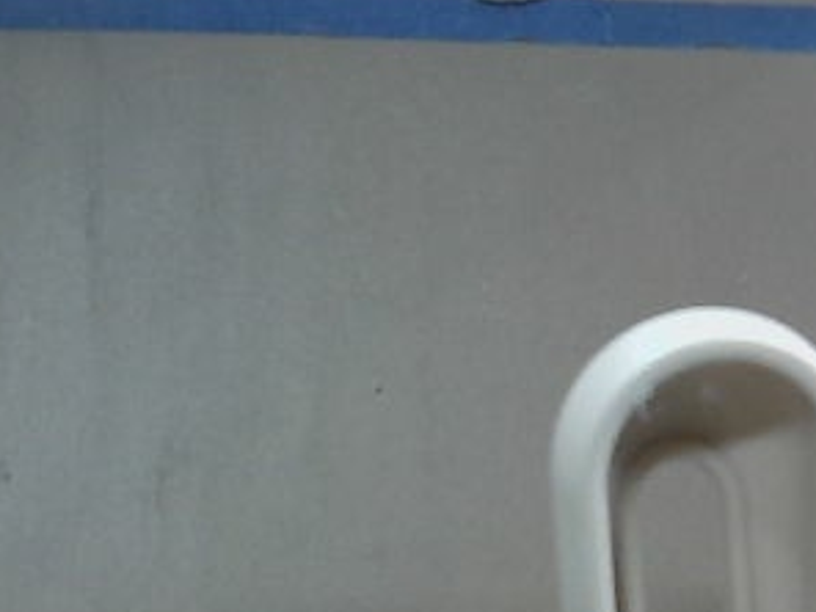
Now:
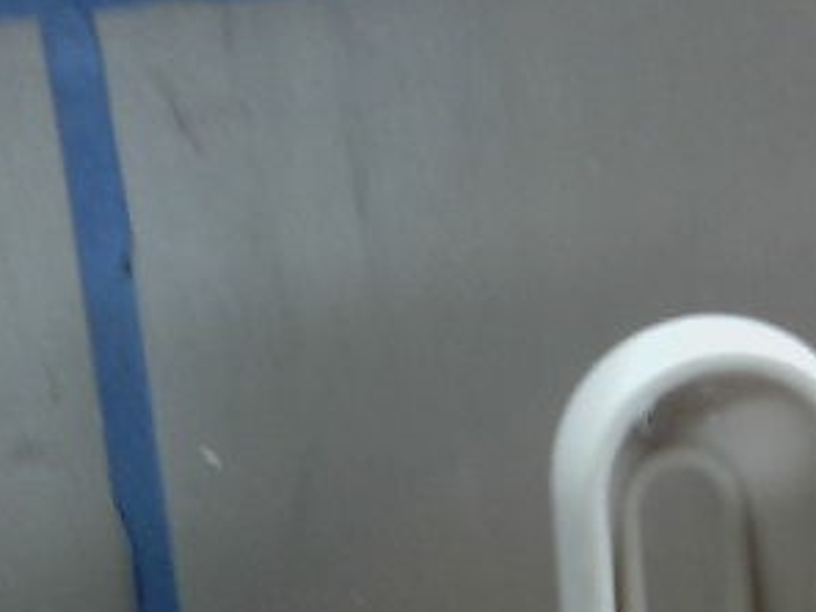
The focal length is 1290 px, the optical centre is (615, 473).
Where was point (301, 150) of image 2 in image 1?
[35, 172]
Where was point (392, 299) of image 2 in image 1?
[109, 325]
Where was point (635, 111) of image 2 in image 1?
[382, 167]
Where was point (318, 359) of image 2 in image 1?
[19, 380]
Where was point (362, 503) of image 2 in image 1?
[44, 536]
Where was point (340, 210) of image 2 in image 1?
[67, 233]
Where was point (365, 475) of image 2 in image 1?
[52, 506]
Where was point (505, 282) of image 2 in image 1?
[231, 319]
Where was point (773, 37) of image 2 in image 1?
[524, 112]
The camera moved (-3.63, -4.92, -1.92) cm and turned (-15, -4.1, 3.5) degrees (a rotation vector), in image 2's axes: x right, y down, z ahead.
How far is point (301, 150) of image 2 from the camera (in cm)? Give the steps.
In image 1: (35, 172)
Lens distortion: small
Corrected for the turn = (35, 172) rotated by (15, 4.1, -3.5) degrees = (64, -163)
Parallax in y = -163 − 150 = -313 px
Pixels from centre = -163 − 473 = -636 px
Depth = (focal length × move down − pixels from centre × move ahead) ÷ parallax = (1290 × (-4.92) − (-636) × (-1.92)) ÷ (-313) = (-6346.8 − 1221.12) ÷ (-313) = -7567.92 ÷ (-313) = 24.2 cm
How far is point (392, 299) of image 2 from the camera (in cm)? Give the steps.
In image 1: (109, 325)
Lens distortion: small
Corrected for the turn = (109, 325) rotated by (15, 4.1, -3.5) degrees = (166, 3)
Parallax in y = 3 − 299 = -296 px
Pixels from centre = 3 − 473 = -470 px
Depth = (focal length × move down − pixels from centre × move ahead) ÷ parallax = (1290 × (-4.92) − (-470) × (-1.92)) ÷ (-296) = (-6346.8 − 902.4) ÷ (-296) = -7249.2 ÷ (-296) = 24.5 cm
